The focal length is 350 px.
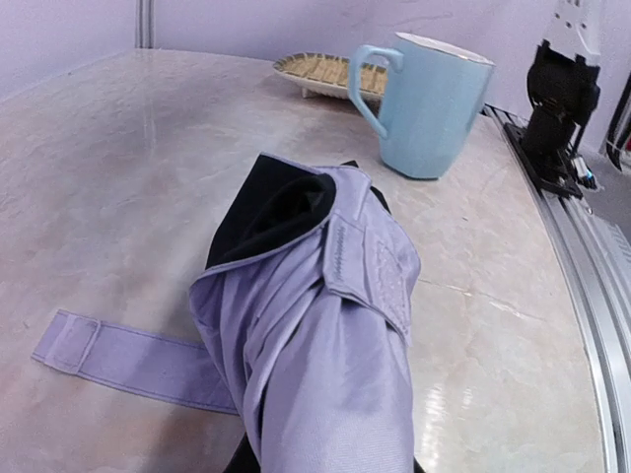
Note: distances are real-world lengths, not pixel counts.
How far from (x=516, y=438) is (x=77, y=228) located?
0.251 metres

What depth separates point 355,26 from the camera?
0.554 metres

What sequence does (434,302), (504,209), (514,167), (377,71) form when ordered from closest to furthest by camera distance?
(434,302), (504,209), (514,167), (377,71)

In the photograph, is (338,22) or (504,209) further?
(338,22)

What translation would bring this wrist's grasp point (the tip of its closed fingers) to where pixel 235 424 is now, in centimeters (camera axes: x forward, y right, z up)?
(2.1, -3.2, -1.9)

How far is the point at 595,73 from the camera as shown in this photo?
270 millimetres

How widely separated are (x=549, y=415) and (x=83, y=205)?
0.286 meters

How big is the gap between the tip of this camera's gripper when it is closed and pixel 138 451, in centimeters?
7.0

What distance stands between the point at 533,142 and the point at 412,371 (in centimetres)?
36.7

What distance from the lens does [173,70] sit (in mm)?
403

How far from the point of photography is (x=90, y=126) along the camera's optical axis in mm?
260

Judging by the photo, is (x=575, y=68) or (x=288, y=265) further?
(x=575, y=68)

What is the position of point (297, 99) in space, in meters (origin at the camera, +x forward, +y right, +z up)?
(0.382, -0.022, 0.160)

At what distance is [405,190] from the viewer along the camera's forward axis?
25.9 cm

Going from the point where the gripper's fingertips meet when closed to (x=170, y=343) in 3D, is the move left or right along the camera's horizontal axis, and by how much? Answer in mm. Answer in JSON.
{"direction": "left", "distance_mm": 64}

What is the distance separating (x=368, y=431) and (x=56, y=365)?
0.131 m

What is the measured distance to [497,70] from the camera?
1.742ft

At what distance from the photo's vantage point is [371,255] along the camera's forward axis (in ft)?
0.308

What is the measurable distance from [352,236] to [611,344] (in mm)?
210

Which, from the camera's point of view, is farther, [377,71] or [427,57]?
[377,71]

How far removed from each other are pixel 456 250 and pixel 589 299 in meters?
0.114

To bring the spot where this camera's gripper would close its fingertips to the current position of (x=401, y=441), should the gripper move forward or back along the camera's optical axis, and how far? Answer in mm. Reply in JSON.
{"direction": "back", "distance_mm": 33}

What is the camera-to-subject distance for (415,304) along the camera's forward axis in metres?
0.170

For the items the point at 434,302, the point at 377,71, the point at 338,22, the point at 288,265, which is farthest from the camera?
the point at 338,22

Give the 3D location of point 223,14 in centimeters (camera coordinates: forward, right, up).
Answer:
(59.3, -19.0, 45.5)

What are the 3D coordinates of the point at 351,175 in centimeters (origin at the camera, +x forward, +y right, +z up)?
(11.5, 1.2, 2.1)

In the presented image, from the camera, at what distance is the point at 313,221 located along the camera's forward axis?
0.095 m
